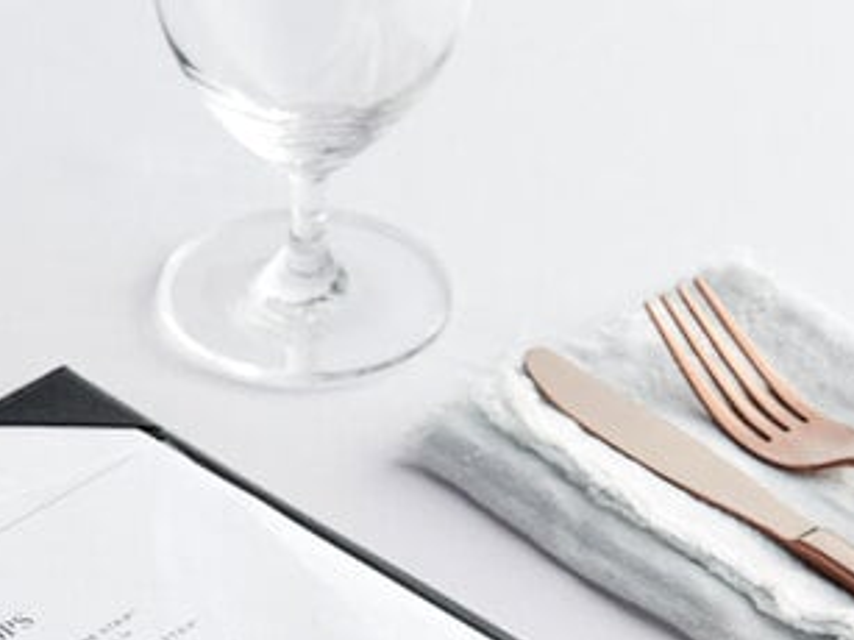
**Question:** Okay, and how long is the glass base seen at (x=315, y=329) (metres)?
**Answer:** 0.08 m

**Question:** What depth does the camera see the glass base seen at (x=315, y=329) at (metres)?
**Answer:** 1.21 m

